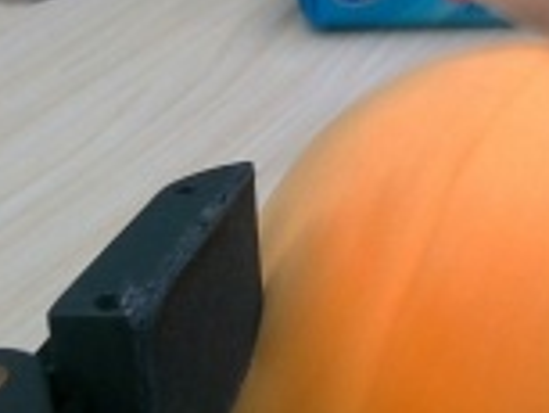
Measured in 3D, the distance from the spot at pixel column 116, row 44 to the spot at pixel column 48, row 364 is 34.2 centimetres.
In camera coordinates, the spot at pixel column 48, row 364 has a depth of 7.4 centimetres.
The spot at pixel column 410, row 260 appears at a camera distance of 10.5 centimetres.
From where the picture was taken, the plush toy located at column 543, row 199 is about 11.0 centimetres away.
